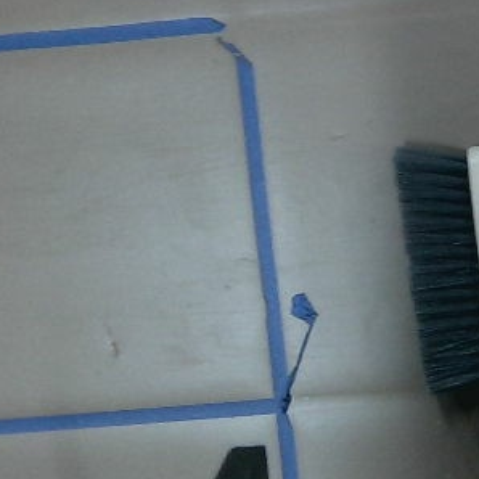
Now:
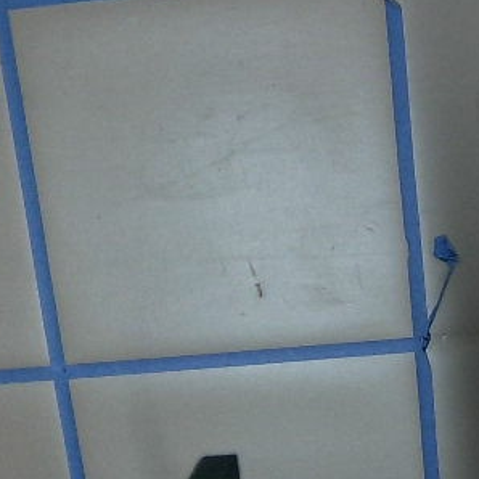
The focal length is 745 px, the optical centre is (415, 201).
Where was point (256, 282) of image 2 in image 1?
[112, 341]
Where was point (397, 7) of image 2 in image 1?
[248, 64]
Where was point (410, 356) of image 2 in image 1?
[271, 417]
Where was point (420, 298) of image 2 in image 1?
[279, 357]
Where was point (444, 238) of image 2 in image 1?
[302, 297]
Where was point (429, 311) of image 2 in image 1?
[289, 371]
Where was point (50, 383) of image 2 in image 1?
out of view
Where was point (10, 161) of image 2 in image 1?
out of view
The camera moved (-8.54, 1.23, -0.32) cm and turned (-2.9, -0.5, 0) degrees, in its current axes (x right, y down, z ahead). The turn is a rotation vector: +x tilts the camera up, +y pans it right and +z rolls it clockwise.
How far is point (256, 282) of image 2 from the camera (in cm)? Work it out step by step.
Match in image 1: (112, 341)
Lens distortion: small
Without the rotation = (112, 341) rotated by (2.9, 0.5, 0) degrees = (122, 302)
Disparity in x = 122 − 256 = -134 px
Pixels from centre = 122 − 415 = -293 px
Depth = (focal length × move right − pixels from centre × move ahead) ÷ disparity = (745 × (-8.54) − (-293) × (-0.32)) ÷ (-134) = (-6362.3 − 93.76) ÷ (-134) = -6456.06 ÷ (-134) = 48.2 cm
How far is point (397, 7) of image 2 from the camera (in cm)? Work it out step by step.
Match in image 1: (248, 64)
Lens distortion: small
Without the rotation = (248, 64) rotated by (2.9, 0.5, 0) degrees = (253, 25)
Disparity in x = 253 − 397 = -144 px
Pixels from centre = 253 − 415 = -162 px
Depth = (focal length × move right − pixels from centre × move ahead) ÷ disparity = (745 × (-8.54) − (-162) × (-0.32)) ÷ (-144) = (-6362.3 − 51.84) ÷ (-144) = -6414.14 ÷ (-144) = 44.5 cm
